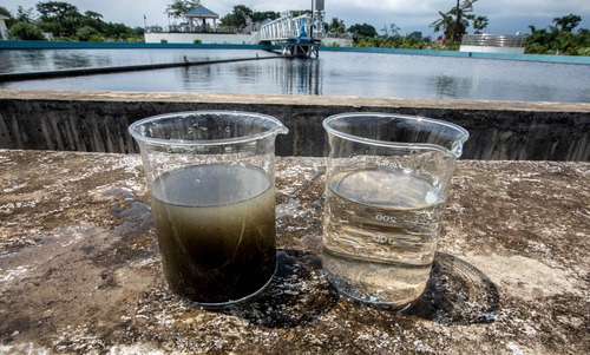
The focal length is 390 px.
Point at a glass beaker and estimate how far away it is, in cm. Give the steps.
Position in the image: (211, 201)
Endpoints: (200, 111), (225, 302)
Apparent span = sqrt((225 - 200)^2 + (302 - 111)^2) = 193 px
Physical span: about 12.2 cm
Distance = focal length * physical span / apparent span = 390 * 12.2 / 193 = 24.7 cm
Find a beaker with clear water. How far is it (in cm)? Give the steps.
Position in the image: (386, 203)
Endpoints: (369, 302), (400, 116)
Apparent span = sqrt((400 - 369)^2 + (302 - 116)^2) = 189 px
Physical span: about 12.6 cm
Distance = focal length * physical span / apparent span = 390 * 12.6 / 189 = 26.0 cm
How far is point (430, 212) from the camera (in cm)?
24.9
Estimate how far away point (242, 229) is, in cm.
24.3
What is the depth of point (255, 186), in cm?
25.2
